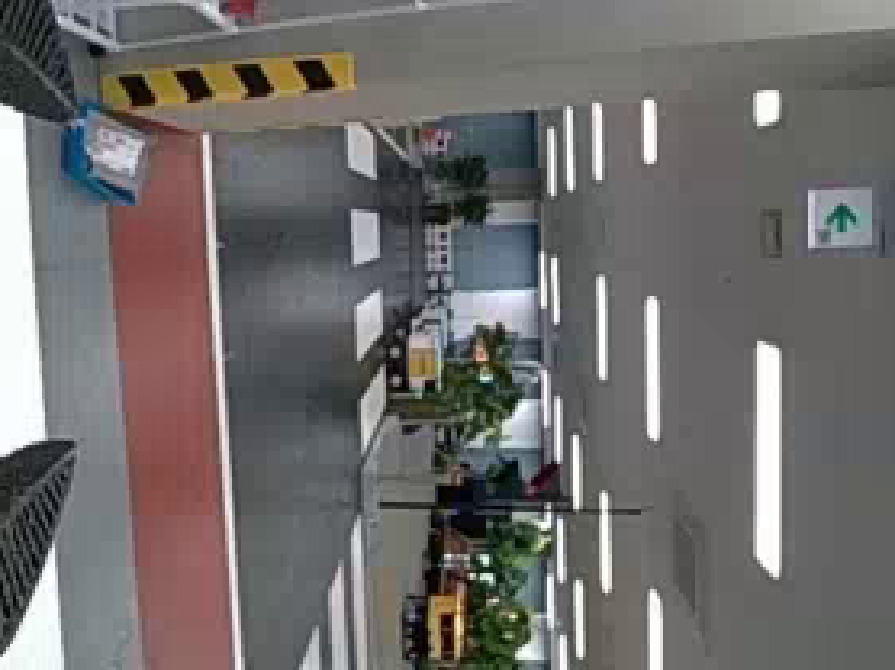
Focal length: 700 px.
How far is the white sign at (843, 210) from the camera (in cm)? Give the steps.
True span ~ 22.2 cm
Edges: (843, 188), (843, 246)
Span in the image = 246 - 188 = 58 px
Depth = focal length * true span / span in the image = 700 * 22.2 / 58 = 267.9 cm
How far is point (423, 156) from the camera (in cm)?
1253.9
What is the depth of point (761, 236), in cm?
377.4
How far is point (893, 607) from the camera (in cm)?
268.4
